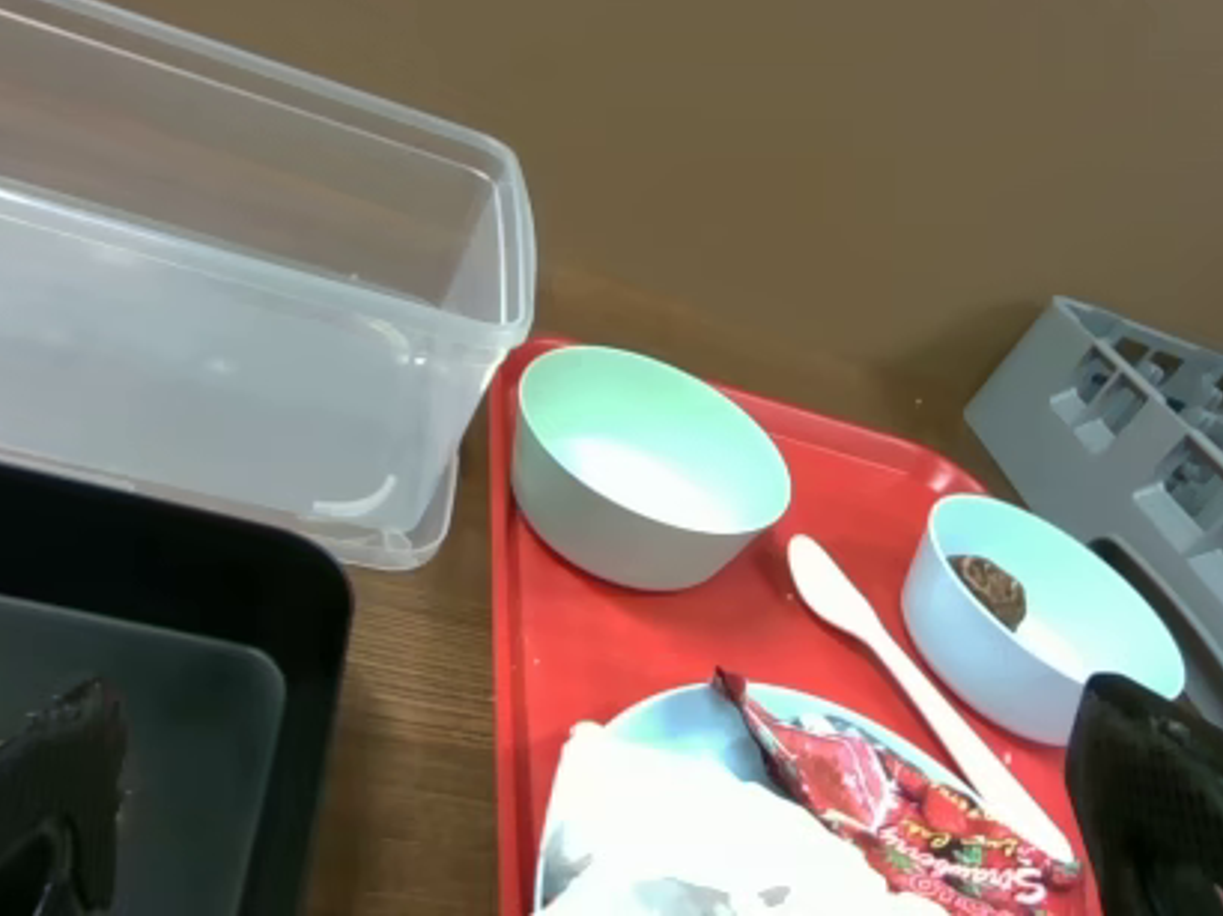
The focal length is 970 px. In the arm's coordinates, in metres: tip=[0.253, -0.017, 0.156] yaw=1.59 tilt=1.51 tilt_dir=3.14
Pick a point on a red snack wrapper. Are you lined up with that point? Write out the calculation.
Red snack wrapper: pixel (947, 854)
Spot straight below the gripper: below the picture
Offset right in the picture ≈ 0.176 m
Offset up in the picture ≈ 0.124 m
Picture right, in the arm's axes = (cos(yaw), sin(yaw)) = (cos(1.59), sin(1.59)) = (-0.019, 1.000)
Picture up, in the arm's axes = (-sin(yaw), cos(yaw)) = (-1.000, -0.019)
Move = offset right × picture right + offset up × picture up = 0.176 × (-0.019, 1.000) + 0.124 × (-1.000, -0.019) = (-0.127, 0.174) m
Goal = tip + move = (0.253, -0.017) + (-0.127, 0.174) = (0.126, 0.157) m
Distance to move = √((-0.127)² + 0.174²) = 0.215 m
Lined up (within 0.02 m)? 0.215 ≥ 0.02, so no
